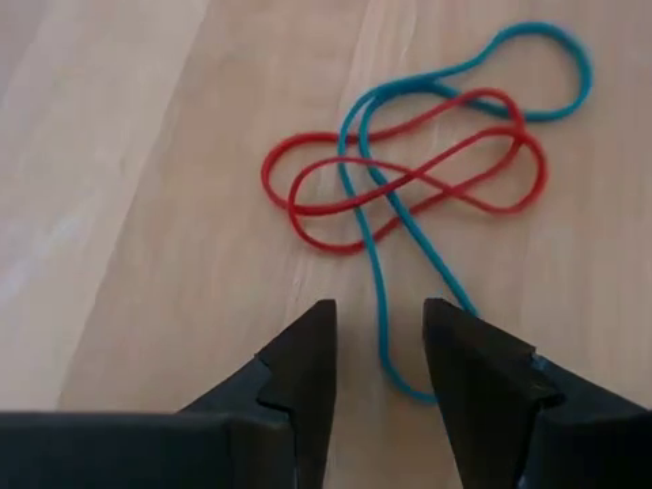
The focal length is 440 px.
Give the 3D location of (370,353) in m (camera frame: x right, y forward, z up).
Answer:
(0.011, 0.108, -0.027)

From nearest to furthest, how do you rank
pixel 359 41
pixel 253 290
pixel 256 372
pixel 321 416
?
pixel 256 372, pixel 321 416, pixel 253 290, pixel 359 41

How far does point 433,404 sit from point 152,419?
8.5 centimetres

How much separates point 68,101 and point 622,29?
17.1cm

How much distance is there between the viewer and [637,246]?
0.117 metres

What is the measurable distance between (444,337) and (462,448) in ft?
0.069

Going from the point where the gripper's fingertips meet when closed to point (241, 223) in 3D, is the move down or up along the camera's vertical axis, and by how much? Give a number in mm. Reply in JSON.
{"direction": "up", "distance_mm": 26}

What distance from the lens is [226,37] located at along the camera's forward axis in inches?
5.24

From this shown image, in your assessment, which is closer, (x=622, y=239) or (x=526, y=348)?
(x=526, y=348)

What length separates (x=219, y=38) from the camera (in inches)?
5.24

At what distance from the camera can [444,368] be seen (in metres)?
0.090

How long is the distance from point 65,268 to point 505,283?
11.4cm

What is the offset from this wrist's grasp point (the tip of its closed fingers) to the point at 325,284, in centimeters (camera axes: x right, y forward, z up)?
(-1.3, 0.4, 1.0)

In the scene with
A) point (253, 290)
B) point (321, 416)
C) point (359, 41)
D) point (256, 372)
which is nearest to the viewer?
point (256, 372)

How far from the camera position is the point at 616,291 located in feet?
0.374

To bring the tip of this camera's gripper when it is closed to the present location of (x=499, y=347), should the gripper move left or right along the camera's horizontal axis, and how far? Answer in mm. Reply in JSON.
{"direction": "right", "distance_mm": 17}

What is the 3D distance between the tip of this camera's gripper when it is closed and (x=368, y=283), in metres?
0.011

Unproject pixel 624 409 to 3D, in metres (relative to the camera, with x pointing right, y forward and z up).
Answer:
(0.040, 0.057, -0.022)

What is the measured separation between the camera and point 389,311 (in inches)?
4.39

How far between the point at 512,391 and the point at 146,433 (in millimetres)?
50

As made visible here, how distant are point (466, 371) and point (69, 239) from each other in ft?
0.333

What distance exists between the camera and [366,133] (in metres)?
0.123

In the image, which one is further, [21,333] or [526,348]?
[21,333]

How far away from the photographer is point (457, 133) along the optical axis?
126mm

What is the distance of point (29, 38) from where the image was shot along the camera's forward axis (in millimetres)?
132

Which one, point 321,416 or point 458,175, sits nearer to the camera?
point 321,416

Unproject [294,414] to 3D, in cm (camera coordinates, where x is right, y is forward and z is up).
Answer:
(-0.5, 6.3, -2.4)
